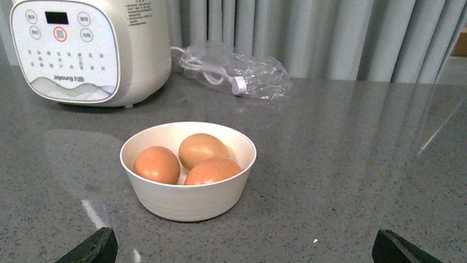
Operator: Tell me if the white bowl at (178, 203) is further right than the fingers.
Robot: nope
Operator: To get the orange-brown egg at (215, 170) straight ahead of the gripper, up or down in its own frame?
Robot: You'd move down.
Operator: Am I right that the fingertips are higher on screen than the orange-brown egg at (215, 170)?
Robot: Nope.
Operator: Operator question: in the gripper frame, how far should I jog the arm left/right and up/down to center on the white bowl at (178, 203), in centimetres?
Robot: Move 3.6 cm to the left and 7.8 cm down.
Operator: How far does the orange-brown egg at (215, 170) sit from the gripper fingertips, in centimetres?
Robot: Around 15.9 cm to the orange-brown egg at (215, 170).
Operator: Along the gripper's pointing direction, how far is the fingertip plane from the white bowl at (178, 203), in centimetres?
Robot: 12.4 cm from the fingertips.
